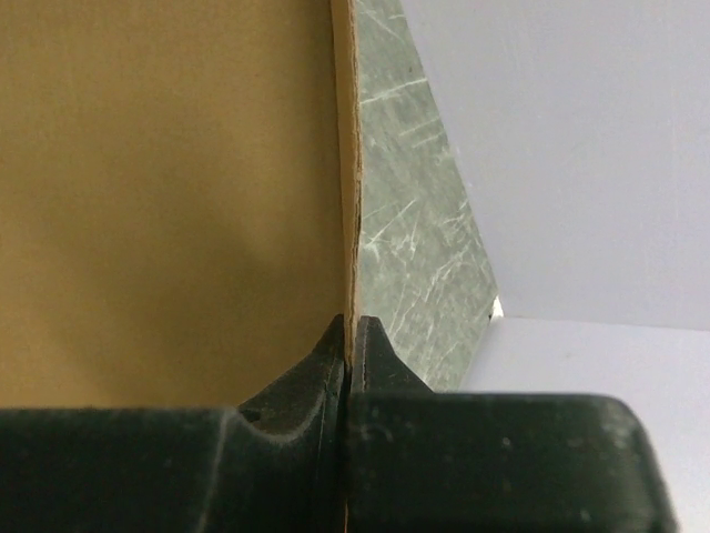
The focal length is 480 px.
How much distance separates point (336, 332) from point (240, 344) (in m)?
0.07

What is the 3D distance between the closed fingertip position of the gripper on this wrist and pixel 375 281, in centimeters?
30.4

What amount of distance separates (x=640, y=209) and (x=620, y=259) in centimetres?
7.7

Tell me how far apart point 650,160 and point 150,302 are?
1.613 ft

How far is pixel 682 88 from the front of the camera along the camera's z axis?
0.42 metres

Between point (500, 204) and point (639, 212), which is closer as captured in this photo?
point (639, 212)

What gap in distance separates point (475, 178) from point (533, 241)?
11.4 cm

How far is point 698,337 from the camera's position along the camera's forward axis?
575mm

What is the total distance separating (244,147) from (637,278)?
55.8 centimetres

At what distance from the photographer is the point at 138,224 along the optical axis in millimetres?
188

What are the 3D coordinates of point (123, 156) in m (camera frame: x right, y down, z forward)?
(-0.089, -0.042, 0.188)

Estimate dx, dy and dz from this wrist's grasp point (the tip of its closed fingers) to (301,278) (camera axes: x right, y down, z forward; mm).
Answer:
(-20, -14, 26)

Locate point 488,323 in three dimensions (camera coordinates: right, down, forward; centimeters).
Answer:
(18.9, 8.0, 67.0)

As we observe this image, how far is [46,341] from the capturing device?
0.20 m

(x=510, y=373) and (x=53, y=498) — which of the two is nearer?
(x=53, y=498)

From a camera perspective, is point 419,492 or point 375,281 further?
point 375,281

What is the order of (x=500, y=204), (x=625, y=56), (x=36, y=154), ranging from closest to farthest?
(x=36, y=154), (x=625, y=56), (x=500, y=204)

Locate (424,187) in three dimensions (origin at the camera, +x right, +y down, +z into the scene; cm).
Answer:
(7.6, -8.6, 52.1)

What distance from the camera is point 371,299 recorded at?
447 mm

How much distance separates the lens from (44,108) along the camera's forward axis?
192 mm

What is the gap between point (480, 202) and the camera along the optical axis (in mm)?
608

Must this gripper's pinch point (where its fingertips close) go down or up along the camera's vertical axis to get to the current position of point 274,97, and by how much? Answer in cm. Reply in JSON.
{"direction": "up", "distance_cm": 8.0}

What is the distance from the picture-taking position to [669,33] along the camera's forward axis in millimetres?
396

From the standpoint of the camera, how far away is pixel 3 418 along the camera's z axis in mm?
34

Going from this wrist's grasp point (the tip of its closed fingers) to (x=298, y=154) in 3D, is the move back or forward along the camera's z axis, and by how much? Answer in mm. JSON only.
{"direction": "forward", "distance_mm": 26}

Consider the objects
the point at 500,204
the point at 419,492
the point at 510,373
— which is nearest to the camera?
the point at 419,492

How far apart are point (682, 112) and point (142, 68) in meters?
0.46
